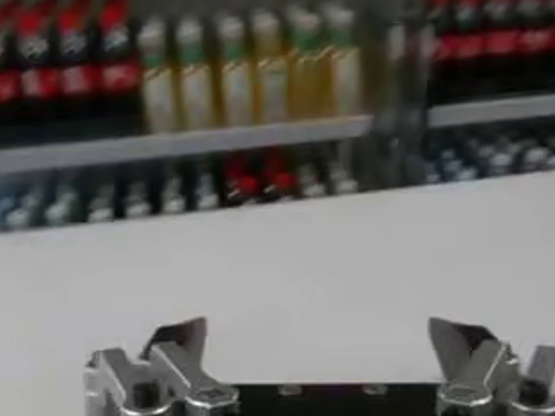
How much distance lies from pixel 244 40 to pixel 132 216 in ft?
1.33

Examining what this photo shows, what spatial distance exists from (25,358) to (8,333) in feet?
0.13

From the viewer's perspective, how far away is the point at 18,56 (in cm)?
102.6

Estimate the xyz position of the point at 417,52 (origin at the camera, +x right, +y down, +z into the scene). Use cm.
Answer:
(24.8, -27.6, 102.7)

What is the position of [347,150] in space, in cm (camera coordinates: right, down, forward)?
(16.3, -13.4, 135.4)

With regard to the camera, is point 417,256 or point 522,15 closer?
point 417,256

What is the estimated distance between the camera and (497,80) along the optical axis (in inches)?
47.48

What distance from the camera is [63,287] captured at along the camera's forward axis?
1.653 ft

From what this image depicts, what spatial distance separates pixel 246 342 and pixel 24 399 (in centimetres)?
15.0

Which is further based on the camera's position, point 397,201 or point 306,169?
point 306,169

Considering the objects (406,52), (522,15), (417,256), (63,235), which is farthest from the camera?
(522,15)

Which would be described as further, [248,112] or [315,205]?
[248,112]

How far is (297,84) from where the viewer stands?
1.13 m

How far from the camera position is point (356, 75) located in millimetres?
1138

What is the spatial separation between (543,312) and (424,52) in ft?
2.25

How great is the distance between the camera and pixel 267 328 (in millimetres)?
441

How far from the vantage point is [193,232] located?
58.7cm

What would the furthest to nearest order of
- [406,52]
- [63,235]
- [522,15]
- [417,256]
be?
[522,15], [406,52], [63,235], [417,256]

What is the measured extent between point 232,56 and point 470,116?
19.60 inches

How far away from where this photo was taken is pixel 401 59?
103.4 cm

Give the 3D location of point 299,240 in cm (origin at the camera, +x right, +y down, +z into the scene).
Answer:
(2.1, 3.1, 55.8)

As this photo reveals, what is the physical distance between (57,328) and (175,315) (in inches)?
3.50

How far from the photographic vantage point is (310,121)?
1139 millimetres
